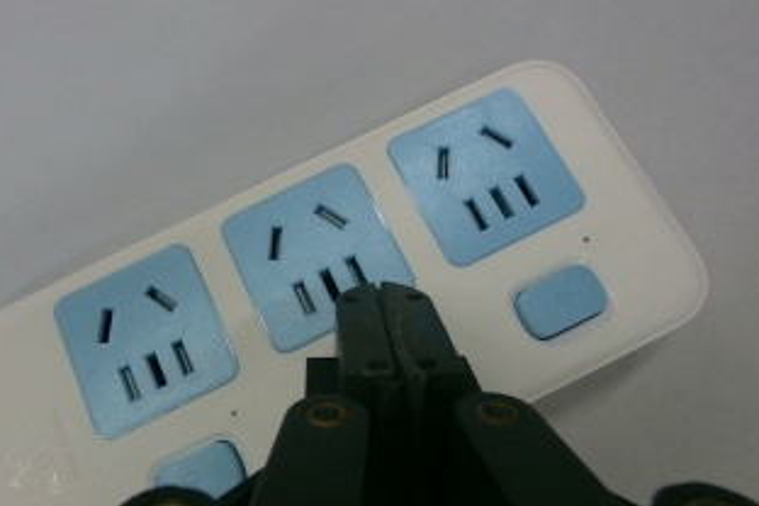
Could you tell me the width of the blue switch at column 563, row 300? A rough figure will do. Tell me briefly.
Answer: About 1 cm.
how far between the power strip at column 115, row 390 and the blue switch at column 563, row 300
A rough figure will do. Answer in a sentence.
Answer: My estimate is 10 cm.
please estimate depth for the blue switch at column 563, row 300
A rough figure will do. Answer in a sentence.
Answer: The camera is 11 cm from the blue switch at column 563, row 300.
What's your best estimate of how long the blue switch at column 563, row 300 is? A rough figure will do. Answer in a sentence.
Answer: My estimate is 2 cm.
